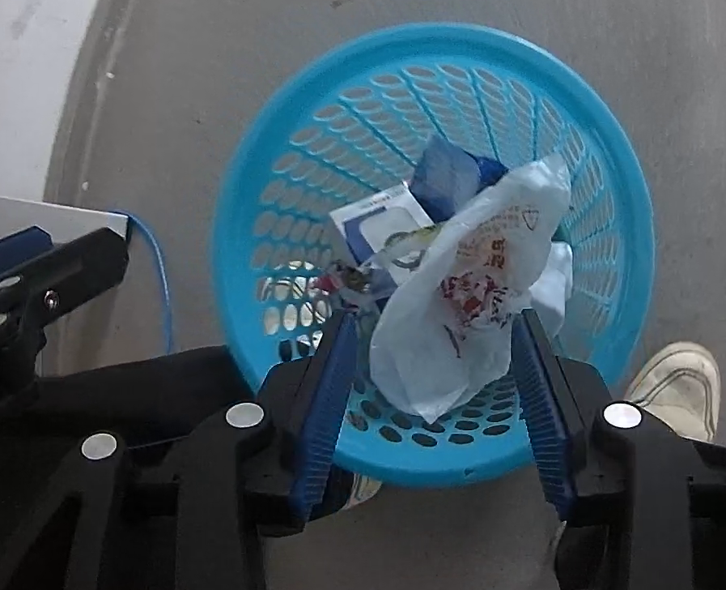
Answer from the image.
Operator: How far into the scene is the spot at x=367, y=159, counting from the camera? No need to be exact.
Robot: 386 millimetres
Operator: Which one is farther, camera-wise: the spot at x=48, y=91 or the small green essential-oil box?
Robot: No small green essential-oil box in view, so I can't say.
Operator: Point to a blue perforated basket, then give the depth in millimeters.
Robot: x=436, y=39, 255 millimetres
